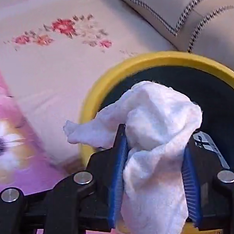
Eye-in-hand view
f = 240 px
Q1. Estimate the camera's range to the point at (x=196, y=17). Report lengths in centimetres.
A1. About 79.2 cm.

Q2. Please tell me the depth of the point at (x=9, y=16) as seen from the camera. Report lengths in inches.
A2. About 44.4 in.

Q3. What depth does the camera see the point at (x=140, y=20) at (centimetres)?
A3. About 112.5 cm.

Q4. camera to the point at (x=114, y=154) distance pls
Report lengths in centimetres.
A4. About 9.9 cm.

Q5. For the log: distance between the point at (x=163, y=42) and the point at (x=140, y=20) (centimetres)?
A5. About 19.9 cm.

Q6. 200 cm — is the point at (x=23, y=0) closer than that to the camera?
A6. Yes.

